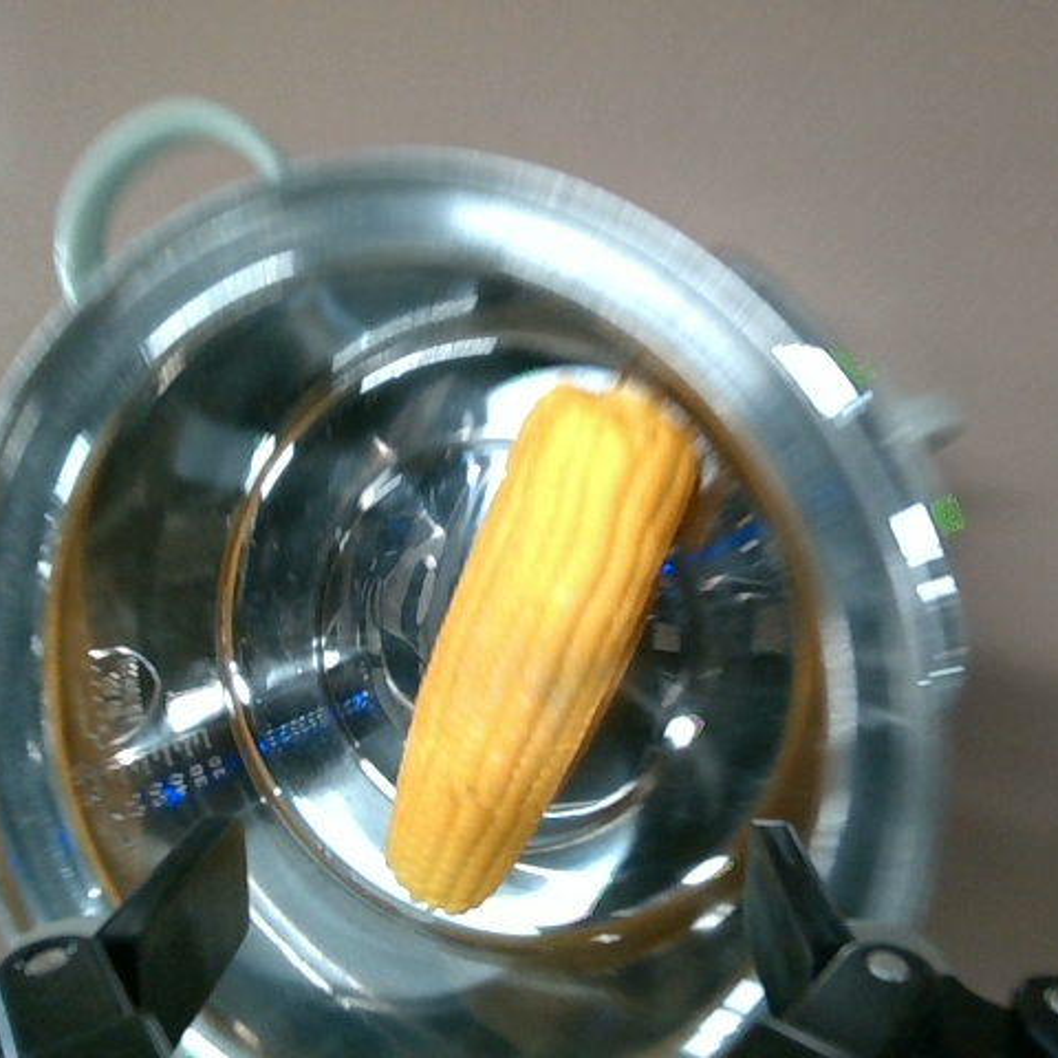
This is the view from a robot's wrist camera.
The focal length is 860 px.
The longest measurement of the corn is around 14.9cm.
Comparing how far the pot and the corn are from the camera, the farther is the corn.
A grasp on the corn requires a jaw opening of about 4.6cm.
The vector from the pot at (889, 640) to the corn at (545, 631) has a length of 7.7cm.
